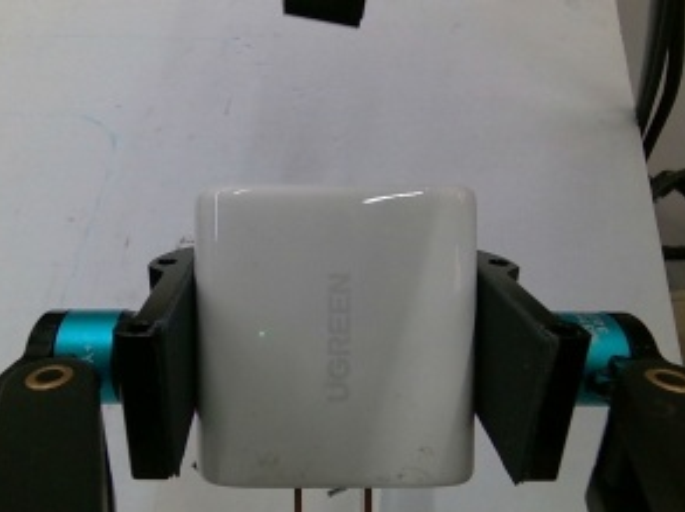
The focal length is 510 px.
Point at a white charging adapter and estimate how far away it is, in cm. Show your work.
Position in the image: (335, 267)
Edges: (335, 188), (335, 485)
Apparent size = 485 - 188 = 297 px
Actual size ≈ 4.6 cm
Depth = focal length · actual size / apparent size = 510 · 4.6 / 297 = 7.9 cm
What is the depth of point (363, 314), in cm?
7.5
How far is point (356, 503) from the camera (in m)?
0.190
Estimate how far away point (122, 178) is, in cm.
29.8
